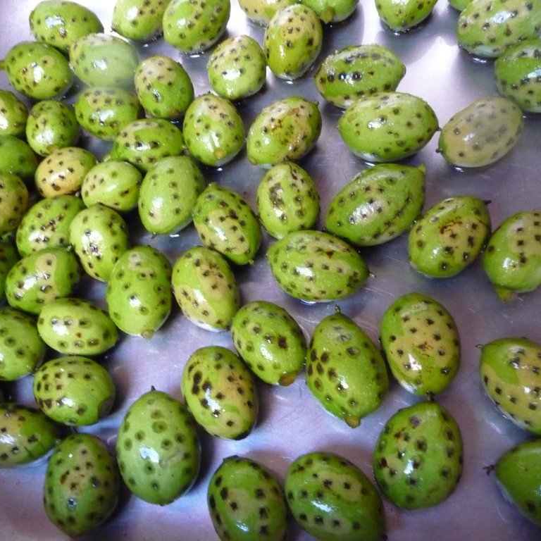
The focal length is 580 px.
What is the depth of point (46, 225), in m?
0.32
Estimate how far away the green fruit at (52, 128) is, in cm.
36.2
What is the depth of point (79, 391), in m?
0.25
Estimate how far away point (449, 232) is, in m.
0.27
